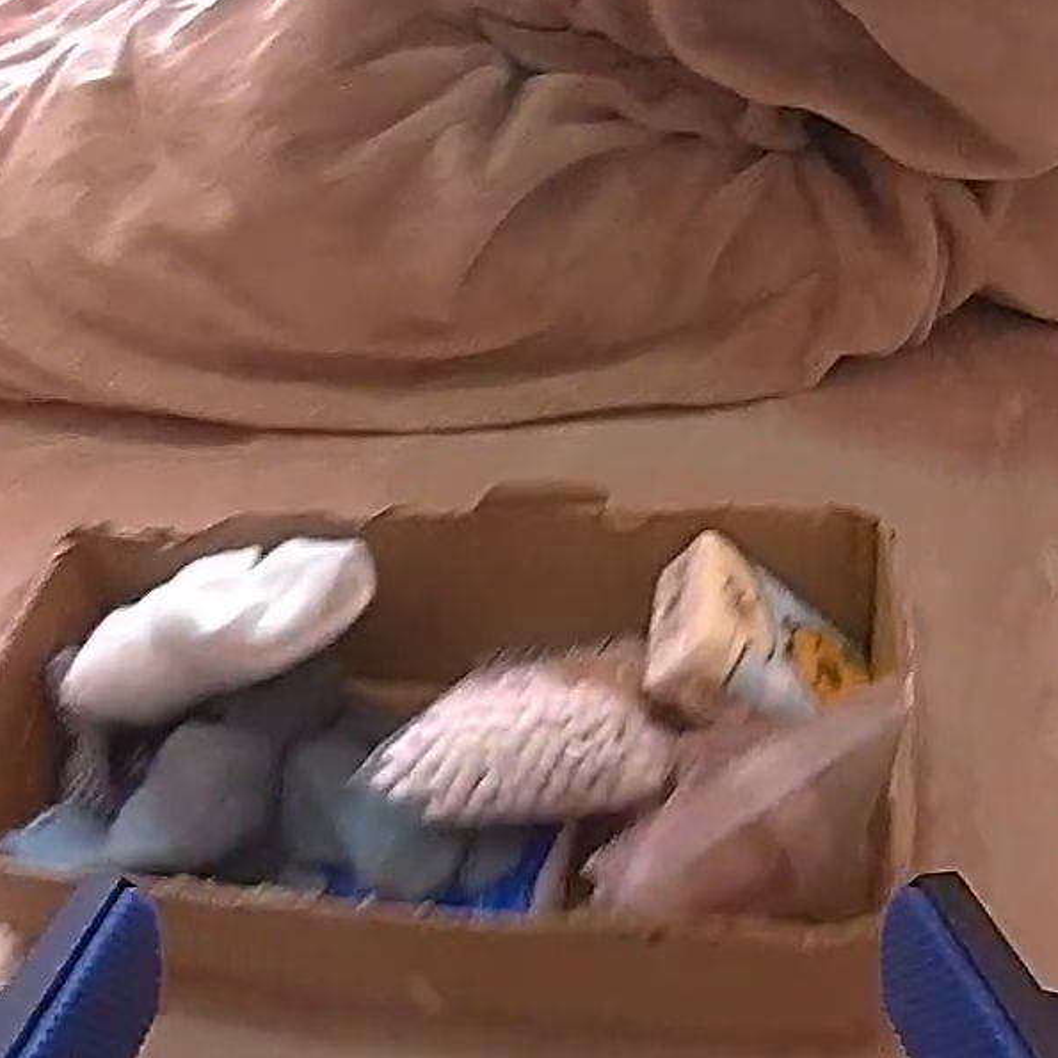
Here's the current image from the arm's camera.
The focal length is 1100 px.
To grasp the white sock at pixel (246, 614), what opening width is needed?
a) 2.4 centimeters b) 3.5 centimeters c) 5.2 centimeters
b) 3.5 centimeters

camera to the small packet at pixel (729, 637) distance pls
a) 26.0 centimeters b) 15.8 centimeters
a) 26.0 centimeters

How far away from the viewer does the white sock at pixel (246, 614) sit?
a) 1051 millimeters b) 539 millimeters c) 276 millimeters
c) 276 millimeters

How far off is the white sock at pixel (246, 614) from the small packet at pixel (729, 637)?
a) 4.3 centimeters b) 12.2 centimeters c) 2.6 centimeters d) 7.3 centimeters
b) 12.2 centimeters

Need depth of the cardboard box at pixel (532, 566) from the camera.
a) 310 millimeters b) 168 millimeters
a) 310 millimeters

